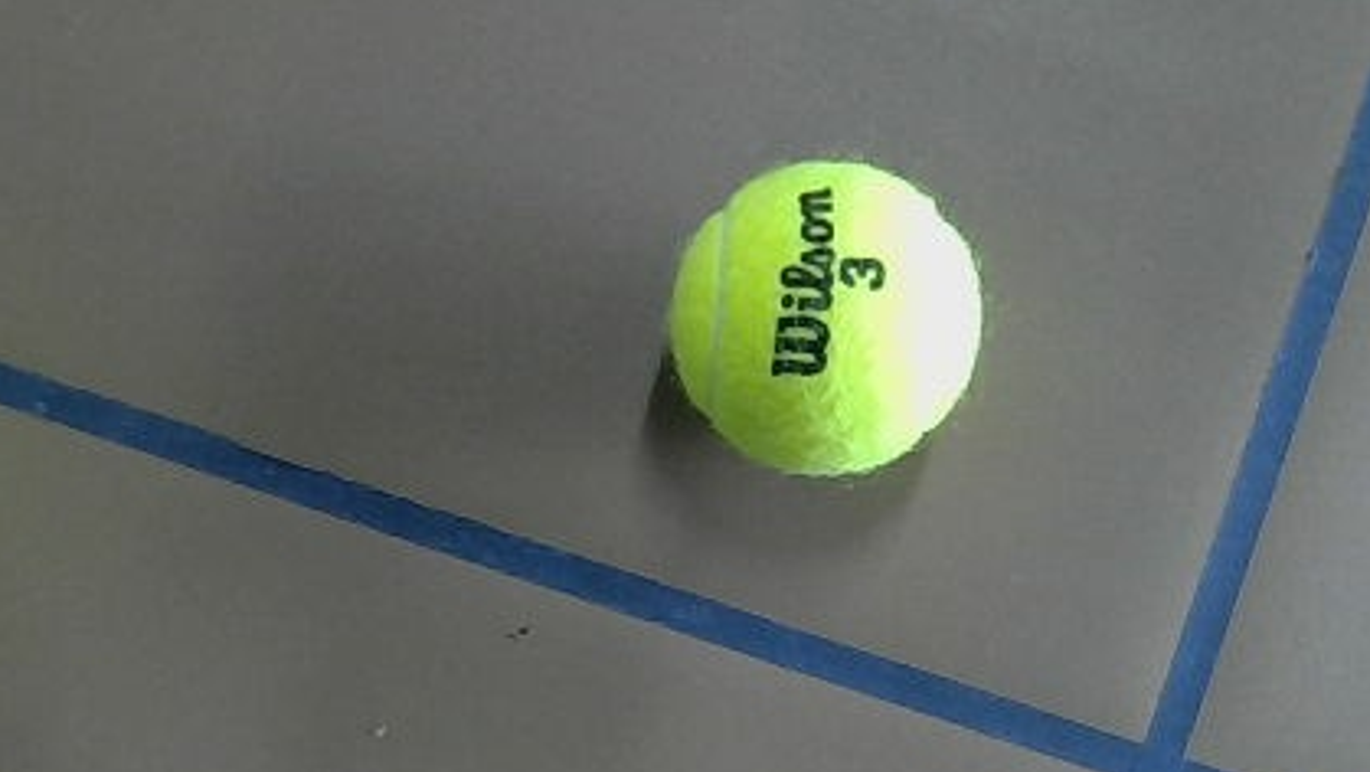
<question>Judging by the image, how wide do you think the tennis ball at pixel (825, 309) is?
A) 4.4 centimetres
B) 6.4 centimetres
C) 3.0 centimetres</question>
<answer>B</answer>
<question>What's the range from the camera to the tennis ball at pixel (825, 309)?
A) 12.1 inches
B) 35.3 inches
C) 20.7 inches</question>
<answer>A</answer>
